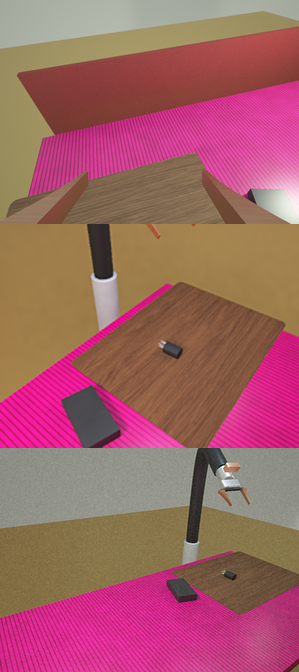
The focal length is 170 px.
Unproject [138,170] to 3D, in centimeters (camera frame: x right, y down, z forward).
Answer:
(-3.0, 16.3, 48.1)

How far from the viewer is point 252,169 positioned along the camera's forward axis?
18.39 inches

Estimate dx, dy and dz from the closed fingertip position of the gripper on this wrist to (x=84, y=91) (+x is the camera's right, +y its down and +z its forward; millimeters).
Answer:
(-236, -122, 510)

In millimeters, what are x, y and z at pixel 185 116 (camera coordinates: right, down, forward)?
(130, 16, 634)

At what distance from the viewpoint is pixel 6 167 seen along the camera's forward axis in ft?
5.103

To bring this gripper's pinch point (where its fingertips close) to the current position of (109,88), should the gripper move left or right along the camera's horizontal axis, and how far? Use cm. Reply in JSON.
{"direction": "left", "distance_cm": 14.9}

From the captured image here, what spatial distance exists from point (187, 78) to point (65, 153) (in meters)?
0.529

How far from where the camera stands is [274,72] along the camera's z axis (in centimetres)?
83.5

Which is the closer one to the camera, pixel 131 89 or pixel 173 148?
pixel 173 148

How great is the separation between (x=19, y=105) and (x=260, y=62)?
8.531 ft

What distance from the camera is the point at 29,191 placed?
1.498ft

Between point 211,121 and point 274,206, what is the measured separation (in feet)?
0.975

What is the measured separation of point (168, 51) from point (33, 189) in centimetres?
58.8

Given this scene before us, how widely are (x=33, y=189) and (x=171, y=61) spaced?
58.7 centimetres

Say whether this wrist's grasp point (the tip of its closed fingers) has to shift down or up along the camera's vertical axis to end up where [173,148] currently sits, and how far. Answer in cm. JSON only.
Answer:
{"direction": "down", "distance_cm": 6.4}

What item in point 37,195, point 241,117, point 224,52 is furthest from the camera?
point 224,52

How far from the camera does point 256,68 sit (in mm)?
788

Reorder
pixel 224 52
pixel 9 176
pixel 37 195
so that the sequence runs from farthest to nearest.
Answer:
pixel 9 176, pixel 224 52, pixel 37 195

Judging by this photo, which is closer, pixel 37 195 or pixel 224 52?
pixel 37 195

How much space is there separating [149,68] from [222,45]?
295mm

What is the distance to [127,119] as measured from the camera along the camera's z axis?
0.639 m

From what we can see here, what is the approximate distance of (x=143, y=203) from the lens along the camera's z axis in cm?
41.7

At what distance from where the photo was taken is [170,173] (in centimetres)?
47.2

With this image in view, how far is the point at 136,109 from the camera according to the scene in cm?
75.8

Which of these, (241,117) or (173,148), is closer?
(173,148)

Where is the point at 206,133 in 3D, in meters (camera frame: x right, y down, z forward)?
(0.185, 0.072, 0.566)

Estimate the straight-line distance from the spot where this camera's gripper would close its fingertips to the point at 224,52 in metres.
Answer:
0.697
